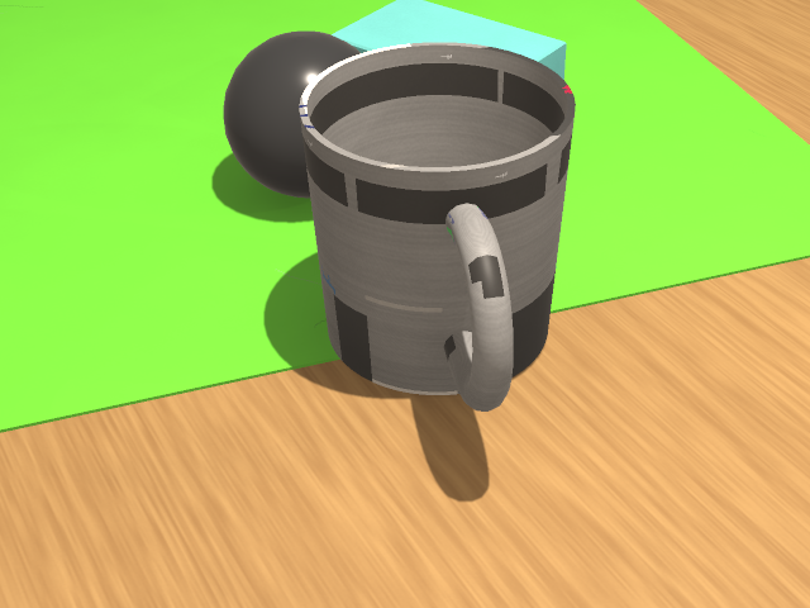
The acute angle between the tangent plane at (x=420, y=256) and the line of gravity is 3 deg.
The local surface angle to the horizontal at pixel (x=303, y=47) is 11 deg.
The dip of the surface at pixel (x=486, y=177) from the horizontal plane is 88 deg.
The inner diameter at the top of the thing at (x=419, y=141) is 70 mm.
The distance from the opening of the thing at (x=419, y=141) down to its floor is 71 mm.
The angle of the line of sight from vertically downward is 53 deg.
